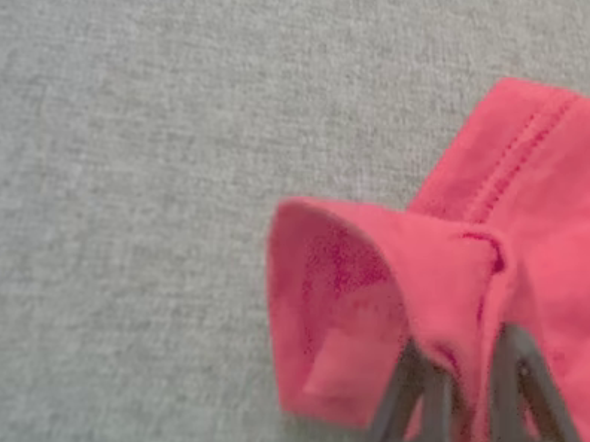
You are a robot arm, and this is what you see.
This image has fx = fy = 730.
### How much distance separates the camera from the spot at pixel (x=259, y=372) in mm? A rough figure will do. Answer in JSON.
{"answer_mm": 140}

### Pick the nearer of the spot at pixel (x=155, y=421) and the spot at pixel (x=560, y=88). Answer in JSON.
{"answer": "spot at pixel (x=155, y=421)"}

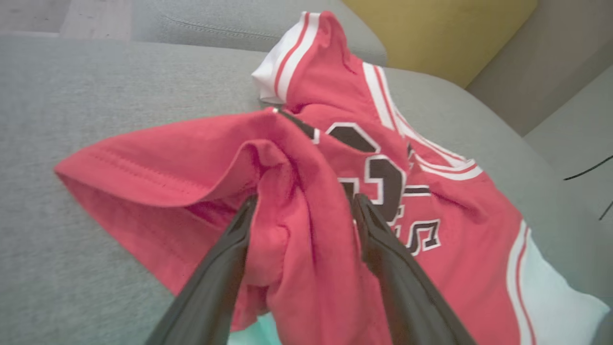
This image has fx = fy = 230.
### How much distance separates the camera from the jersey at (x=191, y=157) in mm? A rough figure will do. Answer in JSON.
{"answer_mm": 107}

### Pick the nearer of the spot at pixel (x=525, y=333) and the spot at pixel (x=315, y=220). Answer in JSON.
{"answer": "spot at pixel (x=315, y=220)"}

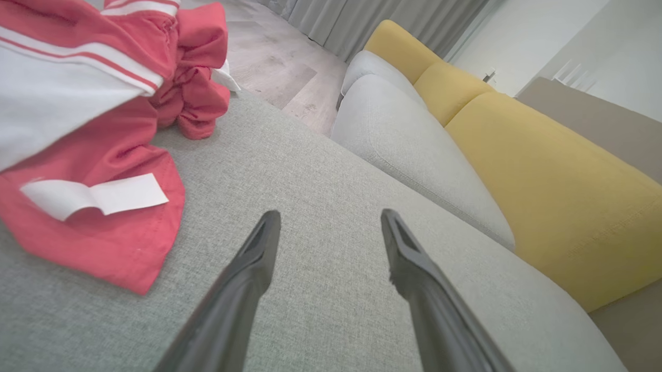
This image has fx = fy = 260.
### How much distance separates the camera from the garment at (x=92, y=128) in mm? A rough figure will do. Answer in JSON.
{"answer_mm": 151}

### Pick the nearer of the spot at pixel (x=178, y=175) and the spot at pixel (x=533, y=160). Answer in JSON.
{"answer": "spot at pixel (x=178, y=175)"}

